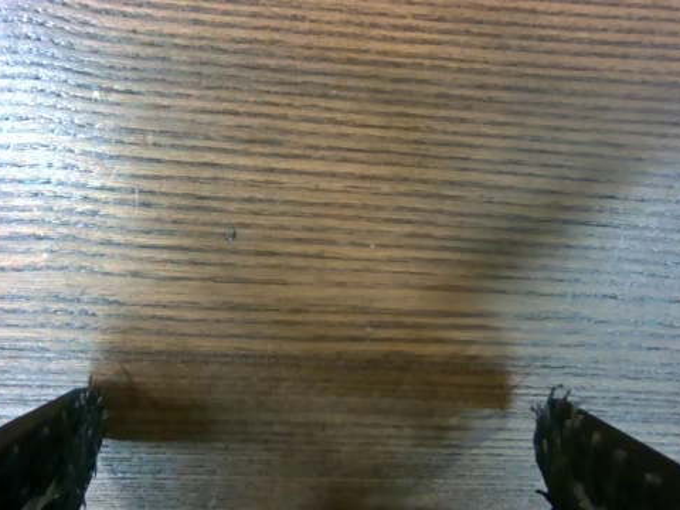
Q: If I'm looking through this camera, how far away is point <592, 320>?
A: 10.5 centimetres
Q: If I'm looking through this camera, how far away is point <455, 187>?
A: 9.5 centimetres
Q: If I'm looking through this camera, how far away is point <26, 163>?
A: 8.6 centimetres
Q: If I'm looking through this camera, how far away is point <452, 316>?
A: 10.1 centimetres
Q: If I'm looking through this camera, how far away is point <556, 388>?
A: 10.8 centimetres
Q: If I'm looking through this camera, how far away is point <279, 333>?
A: 9.8 centimetres
